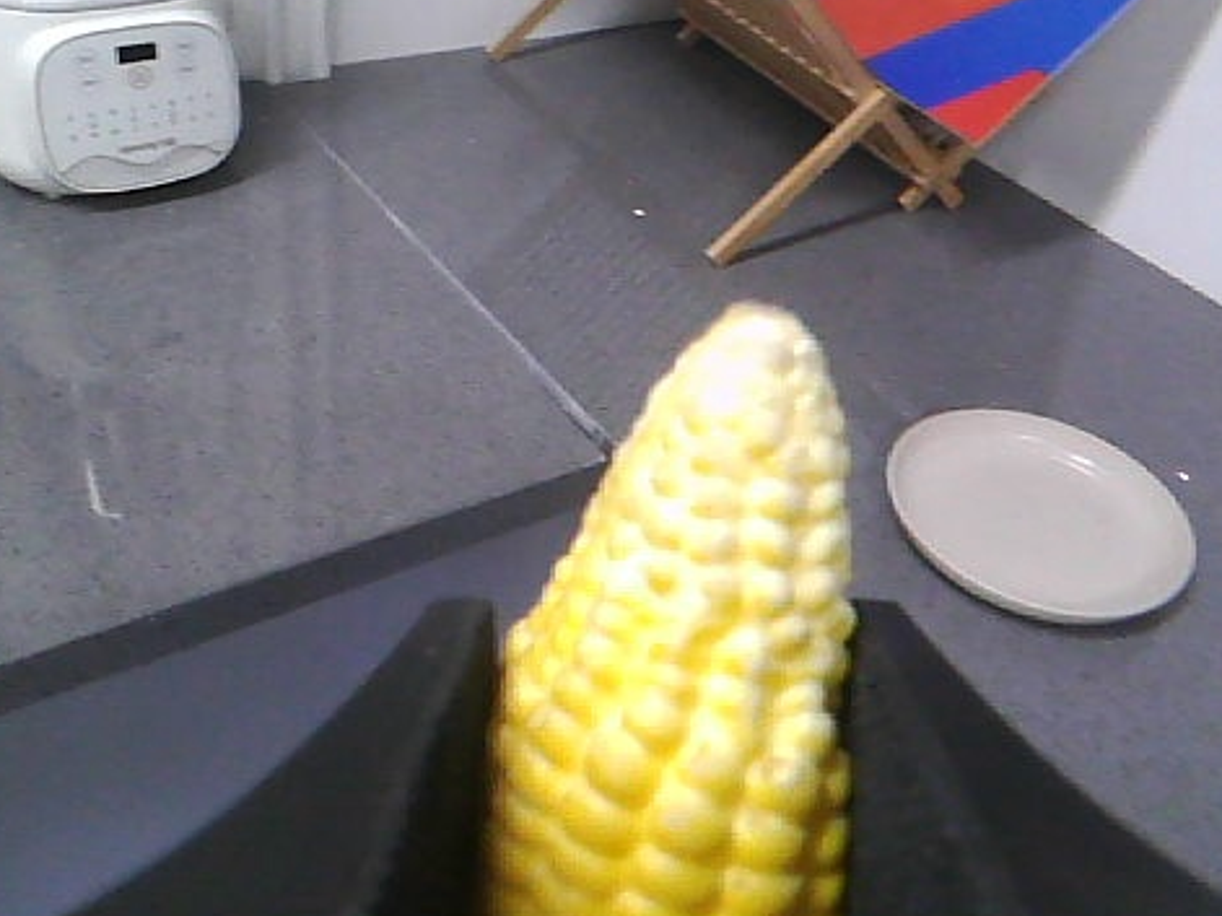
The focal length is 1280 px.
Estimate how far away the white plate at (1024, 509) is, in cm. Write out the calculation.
Actual size ≈ 20.0 cm
Edges: (895, 445), (1182, 588)
Apparent size = √((1182 − 895)² + (588 − 445)²) = 321 px
Distance from the camera = focal length × actual size ÷ apparent size = 1280 × 20.0 ÷ 321 = 79.8 cm
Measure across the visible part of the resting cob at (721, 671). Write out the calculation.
Actual size ≈ 2.9 cm
Edges: (507, 670), (844, 672)
Apparent size = √((844 − 507)² + (672 − 670)²) = 337 px
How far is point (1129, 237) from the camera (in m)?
1.186
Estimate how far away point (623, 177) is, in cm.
113.5
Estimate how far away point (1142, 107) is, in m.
1.145
